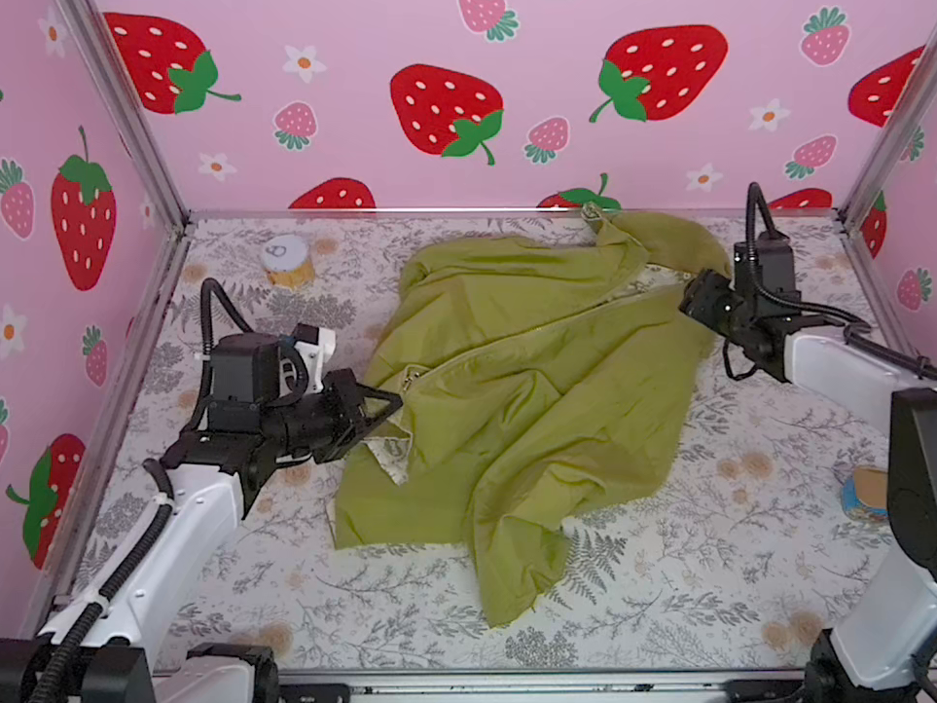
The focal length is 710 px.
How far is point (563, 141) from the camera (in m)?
1.17
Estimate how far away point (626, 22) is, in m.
1.00
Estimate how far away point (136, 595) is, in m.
0.47
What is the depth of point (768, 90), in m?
1.09
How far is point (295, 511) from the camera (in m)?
0.91
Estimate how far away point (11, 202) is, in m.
0.84
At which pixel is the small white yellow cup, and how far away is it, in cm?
(286, 262), 110.6 cm
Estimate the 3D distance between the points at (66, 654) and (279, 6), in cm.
83.1
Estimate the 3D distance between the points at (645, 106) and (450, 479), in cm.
64.0
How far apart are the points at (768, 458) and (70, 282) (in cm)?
97.6
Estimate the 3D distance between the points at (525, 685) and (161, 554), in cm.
47.3
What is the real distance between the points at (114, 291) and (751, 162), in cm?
102.3
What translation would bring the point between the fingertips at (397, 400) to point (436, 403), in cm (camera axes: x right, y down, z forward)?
4.3, 1.1, 4.6
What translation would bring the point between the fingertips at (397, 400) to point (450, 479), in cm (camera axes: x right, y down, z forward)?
5.8, 11.3, 7.4
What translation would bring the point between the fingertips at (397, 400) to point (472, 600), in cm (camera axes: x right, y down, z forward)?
8.7, 23.7, 1.1
